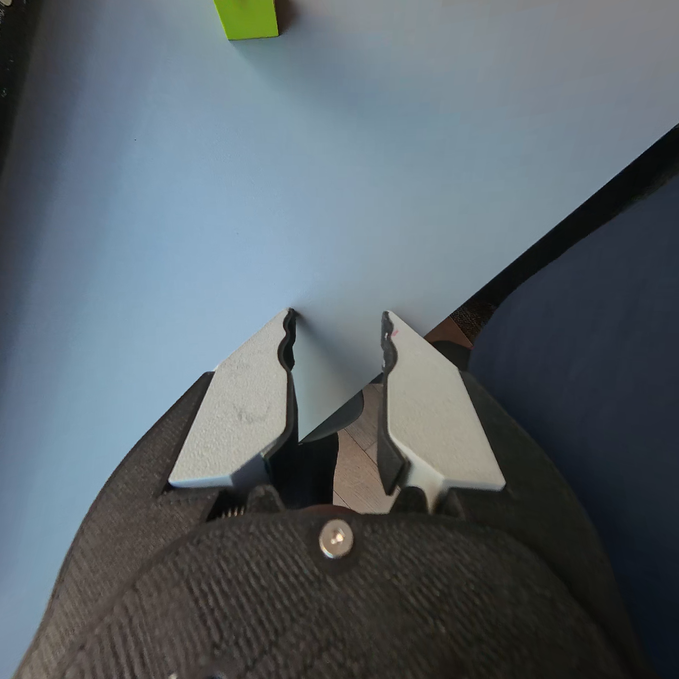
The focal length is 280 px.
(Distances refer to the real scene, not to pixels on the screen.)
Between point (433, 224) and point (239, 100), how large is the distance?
0.117 metres

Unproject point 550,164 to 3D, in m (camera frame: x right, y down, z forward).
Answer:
(0.113, -0.094, 0.153)

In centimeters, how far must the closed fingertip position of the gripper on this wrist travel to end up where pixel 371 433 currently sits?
86.9

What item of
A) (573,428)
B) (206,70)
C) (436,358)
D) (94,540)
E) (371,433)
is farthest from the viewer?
(371,433)

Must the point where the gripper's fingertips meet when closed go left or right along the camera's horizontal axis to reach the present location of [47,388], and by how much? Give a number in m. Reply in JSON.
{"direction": "left", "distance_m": 0.155}

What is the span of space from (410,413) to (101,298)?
0.165 m

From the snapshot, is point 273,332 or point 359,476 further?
point 359,476

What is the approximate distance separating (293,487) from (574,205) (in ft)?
0.782

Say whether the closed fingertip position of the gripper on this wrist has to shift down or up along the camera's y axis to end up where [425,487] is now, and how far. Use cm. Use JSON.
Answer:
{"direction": "down", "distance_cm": 4.9}

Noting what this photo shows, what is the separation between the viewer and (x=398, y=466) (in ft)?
0.229

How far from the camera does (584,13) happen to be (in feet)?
0.480

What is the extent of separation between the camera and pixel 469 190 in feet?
0.500

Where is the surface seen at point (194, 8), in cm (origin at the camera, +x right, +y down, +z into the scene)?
(-7.1, -16.1, 13.9)

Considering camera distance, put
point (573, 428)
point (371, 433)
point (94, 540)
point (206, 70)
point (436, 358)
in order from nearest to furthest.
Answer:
point (94, 540) → point (436, 358) → point (573, 428) → point (206, 70) → point (371, 433)

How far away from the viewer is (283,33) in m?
0.142

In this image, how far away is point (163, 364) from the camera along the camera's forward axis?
0.503 feet

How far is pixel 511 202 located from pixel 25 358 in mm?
271

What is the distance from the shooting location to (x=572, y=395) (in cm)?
12.7

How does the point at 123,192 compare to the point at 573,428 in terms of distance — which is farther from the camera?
the point at 123,192

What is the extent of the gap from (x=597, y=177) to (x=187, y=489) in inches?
9.04

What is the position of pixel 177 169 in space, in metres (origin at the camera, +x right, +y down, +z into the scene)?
(-0.083, -0.086, 0.145)

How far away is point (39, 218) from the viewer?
0.471 ft

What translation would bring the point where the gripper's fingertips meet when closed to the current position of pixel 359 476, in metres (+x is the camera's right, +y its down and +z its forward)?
(0.067, 0.479, 0.811)

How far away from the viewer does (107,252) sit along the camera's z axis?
0.147 meters

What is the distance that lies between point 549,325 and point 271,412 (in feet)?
0.488

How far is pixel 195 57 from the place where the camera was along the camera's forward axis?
14.1cm
